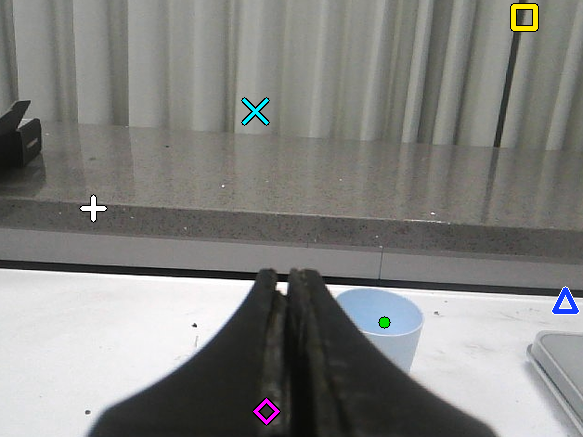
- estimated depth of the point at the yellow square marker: 109.1 cm.
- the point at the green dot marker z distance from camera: 42.6 cm.
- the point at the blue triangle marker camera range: 60.2 cm.
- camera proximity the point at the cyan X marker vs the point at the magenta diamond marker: The point at the magenta diamond marker.
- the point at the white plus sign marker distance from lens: 58.8 cm.
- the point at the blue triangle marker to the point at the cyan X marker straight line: 81.3 cm.
